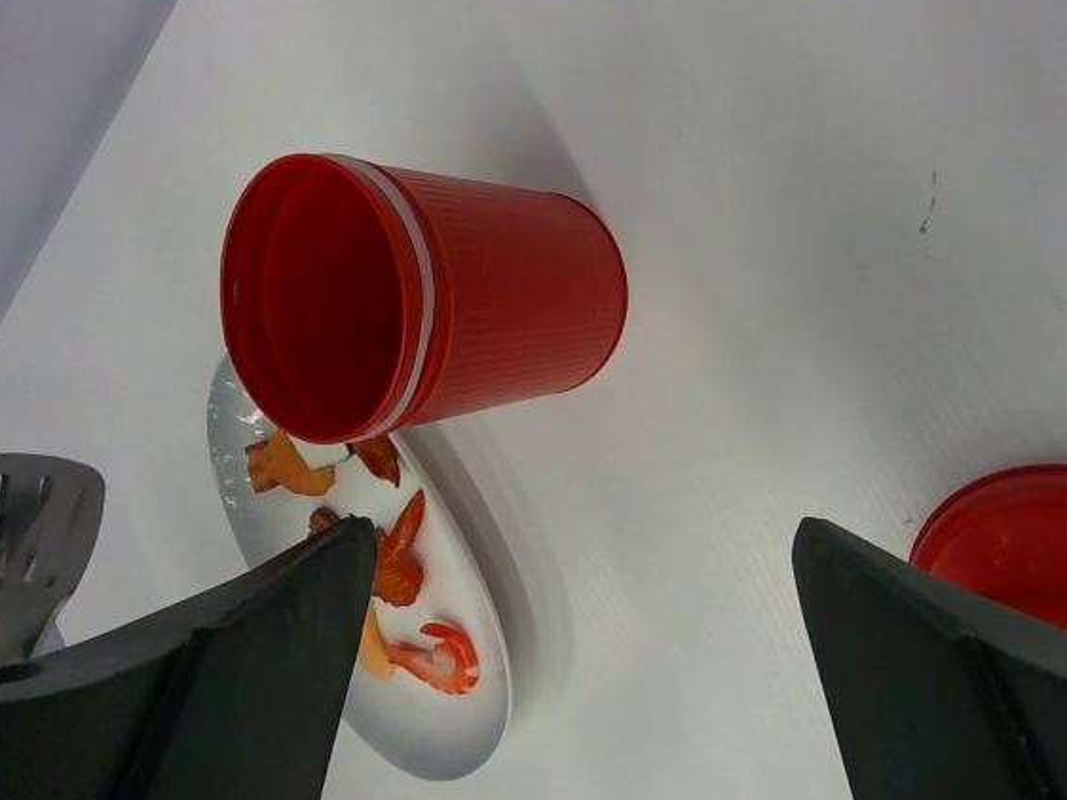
**Is the red cup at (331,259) less than 0.06 m wide?**
Nope.

**To be at the white oval plate at (433,734), must the red cup go farther from the camera or closer to it?**
Farther.

**Within the camera frame, is the white oval plate at (433,734) situated up or down from the red cup?**
Down.

